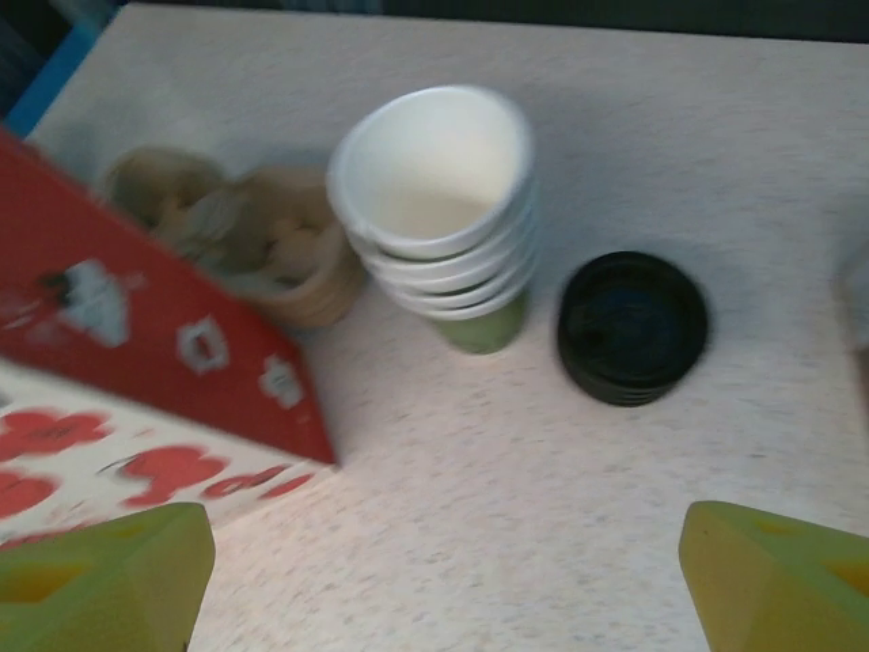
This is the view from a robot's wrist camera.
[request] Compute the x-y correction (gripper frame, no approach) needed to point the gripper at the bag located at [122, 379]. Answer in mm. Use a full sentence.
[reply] The alignment correction needed for the bag located at [122, 379] in the end effector's frame is 123mm to the left and 35mm down.
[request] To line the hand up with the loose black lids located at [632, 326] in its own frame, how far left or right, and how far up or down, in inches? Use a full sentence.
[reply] To line the gripper up with the loose black lids located at [632, 326] in its own frame, it should move 4.7in to the right and 2.8in down.
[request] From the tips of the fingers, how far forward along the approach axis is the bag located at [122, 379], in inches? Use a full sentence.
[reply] Along where the gripper points, the separation between its tips and the bag located at [122, 379] is 4.2in.
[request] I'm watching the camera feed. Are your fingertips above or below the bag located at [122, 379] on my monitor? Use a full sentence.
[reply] The fingertips appear below the bag located at [122, 379] in the picture.
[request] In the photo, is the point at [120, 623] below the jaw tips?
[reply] Yes.
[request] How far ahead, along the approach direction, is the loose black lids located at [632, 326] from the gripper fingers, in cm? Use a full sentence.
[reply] The forward offset of the loose black lids located at [632, 326] from the gripper's fingertips along the gripper's pointing direction is 23.0cm.
